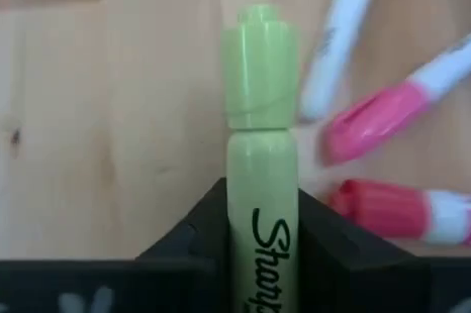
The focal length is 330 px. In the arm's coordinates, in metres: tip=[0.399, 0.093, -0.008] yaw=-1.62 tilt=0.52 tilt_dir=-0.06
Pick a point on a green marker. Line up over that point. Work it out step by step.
Green marker: at (258, 141)
Going straight down, the gripper lands at: (254, 189)
Error right in the image: about -0.003 m
Error up in the image: about 0.011 m
Image right, in the arm's axes = (cos(yaw), sin(yaw)) = (cos(-1.62), sin(-1.62)) = (-0.049, -0.999)
Image up, in the arm's axes = (-sin(yaw), cos(yaw)) = (0.999, -0.049)
Move = error right * image right + error up * image up = -0.003 * (-0.049, -0.999) + 0.011 * (0.999, -0.049) = (0.011, 0.002) m
New position = tip + move = (0.399, 0.093) + (0.011, 0.002) = (0.410, 0.095) m
Distance to move = sqrt(0.011^2 + 0.002^2) = 0.011 m
Lined up before the move (within 0.02 m)? 0.011 < 0.02, so yes
